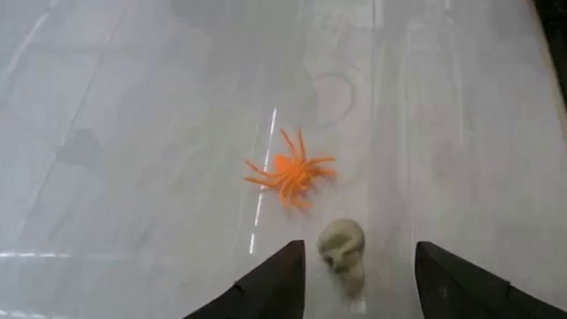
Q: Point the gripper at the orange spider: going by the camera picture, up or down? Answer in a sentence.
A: To point right at the orange spider, the image-frame shift for the gripper is up.
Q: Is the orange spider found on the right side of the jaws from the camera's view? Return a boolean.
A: false
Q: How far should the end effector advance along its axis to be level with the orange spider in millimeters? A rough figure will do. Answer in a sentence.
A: The along-axis distance from the fingertips to the orange spider works out to 34 millimeters.
